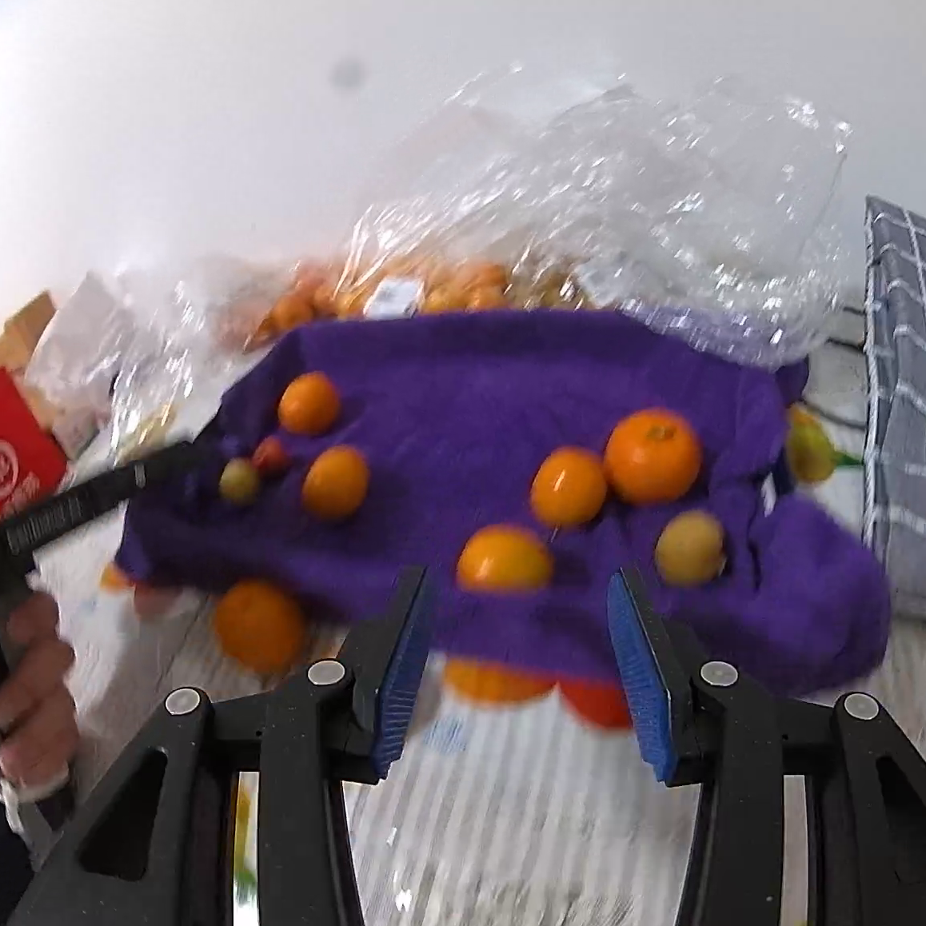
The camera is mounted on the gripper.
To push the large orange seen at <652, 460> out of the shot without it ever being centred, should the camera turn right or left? left
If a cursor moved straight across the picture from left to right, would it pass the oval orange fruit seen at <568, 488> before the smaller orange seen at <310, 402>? no
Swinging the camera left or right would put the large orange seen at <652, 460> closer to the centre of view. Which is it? right
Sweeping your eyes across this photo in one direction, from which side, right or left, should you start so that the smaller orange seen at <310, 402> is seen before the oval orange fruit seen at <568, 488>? left
